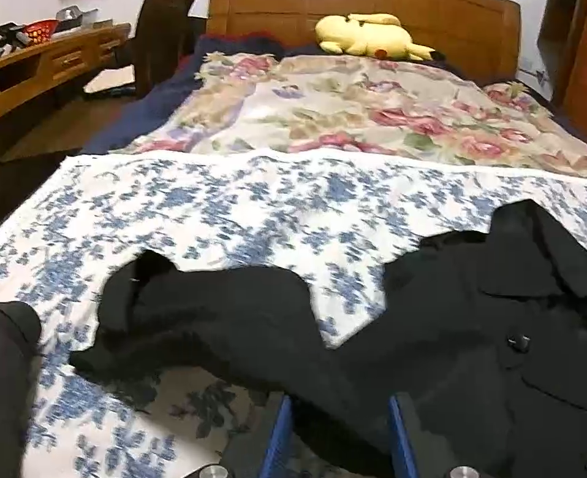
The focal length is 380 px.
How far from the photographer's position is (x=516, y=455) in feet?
0.554

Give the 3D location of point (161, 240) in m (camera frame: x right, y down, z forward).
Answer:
(-0.132, -0.002, 0.365)

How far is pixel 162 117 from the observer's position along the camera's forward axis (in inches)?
29.49

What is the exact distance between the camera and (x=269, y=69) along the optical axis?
1166mm

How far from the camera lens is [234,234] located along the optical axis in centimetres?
37.2

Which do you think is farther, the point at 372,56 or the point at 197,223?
the point at 372,56

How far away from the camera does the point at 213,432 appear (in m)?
0.202

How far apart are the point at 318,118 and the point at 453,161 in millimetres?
286

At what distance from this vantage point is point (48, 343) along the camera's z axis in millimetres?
252

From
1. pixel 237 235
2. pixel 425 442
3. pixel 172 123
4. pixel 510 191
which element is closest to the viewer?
pixel 425 442

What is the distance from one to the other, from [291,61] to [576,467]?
1348 millimetres

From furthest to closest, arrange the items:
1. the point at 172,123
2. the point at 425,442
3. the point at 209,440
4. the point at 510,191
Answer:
1. the point at 172,123
2. the point at 510,191
3. the point at 209,440
4. the point at 425,442

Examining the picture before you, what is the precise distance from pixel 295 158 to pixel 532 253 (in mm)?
342

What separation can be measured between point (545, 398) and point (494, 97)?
56.15 inches

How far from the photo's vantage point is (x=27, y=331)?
23.2 centimetres

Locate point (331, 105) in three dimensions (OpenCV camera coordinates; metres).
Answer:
(0.082, -0.317, 0.856)

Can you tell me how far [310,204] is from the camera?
426 millimetres

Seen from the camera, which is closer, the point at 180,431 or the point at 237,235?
the point at 180,431

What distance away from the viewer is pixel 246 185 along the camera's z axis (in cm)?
46.2

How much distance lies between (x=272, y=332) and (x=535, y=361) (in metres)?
0.218

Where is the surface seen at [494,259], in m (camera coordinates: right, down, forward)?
(0.195, 0.014, 0.335)

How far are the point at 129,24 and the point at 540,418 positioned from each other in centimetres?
200.0

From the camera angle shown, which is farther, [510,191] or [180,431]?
[510,191]
